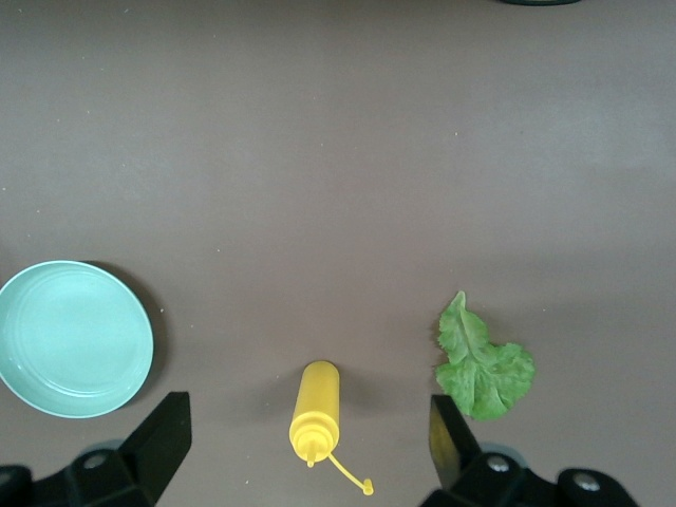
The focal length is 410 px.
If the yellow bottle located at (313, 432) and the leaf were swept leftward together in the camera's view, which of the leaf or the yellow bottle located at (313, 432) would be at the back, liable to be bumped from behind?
The leaf.

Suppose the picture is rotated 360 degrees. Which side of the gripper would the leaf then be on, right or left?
Right.

